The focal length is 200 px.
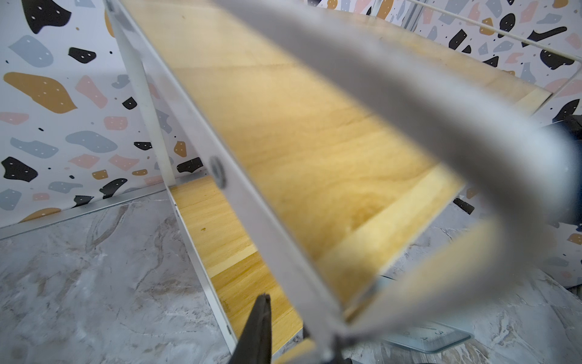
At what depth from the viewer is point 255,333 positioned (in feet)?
0.219

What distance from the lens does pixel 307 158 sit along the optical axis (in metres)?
0.070

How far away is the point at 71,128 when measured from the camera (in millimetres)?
302

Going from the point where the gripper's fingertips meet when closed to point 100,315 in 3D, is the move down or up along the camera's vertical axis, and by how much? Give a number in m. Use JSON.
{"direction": "down", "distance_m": 0.112}

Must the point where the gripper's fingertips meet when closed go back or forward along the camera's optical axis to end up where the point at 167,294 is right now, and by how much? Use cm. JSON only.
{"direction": "forward", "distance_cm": 21.6}

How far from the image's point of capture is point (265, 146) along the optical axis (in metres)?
0.069

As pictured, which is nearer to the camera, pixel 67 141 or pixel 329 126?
pixel 329 126

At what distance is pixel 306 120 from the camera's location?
0.272 ft

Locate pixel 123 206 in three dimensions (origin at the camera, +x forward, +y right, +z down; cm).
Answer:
(38.7, -31.2, 3.0)

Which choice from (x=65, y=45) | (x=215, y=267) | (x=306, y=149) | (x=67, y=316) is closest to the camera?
(x=306, y=149)

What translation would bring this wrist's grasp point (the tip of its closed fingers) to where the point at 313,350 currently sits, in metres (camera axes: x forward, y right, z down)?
(-0.034, 0.008, -0.005)

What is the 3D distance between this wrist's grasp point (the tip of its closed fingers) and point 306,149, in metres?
0.068

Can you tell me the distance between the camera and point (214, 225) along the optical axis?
0.721 ft

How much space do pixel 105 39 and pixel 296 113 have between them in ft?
1.122

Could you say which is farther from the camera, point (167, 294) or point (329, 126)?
point (167, 294)

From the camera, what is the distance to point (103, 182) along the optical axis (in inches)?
14.93

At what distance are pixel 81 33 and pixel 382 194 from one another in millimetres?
385

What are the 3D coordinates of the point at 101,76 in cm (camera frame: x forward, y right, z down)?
(28.7, -26.2, -14.9)

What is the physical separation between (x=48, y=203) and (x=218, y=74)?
1.508 feet

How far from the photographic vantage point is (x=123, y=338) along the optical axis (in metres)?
0.269

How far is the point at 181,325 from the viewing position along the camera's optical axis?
0.952 ft

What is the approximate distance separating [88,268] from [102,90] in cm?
25.2

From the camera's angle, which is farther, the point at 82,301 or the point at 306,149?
the point at 82,301

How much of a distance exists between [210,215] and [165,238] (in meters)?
0.199

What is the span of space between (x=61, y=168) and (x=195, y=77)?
40.5cm

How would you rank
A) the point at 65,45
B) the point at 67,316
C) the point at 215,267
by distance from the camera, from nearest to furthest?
the point at 215,267, the point at 65,45, the point at 67,316

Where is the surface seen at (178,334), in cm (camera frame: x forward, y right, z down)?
(28.3, -15.2, 18.8)
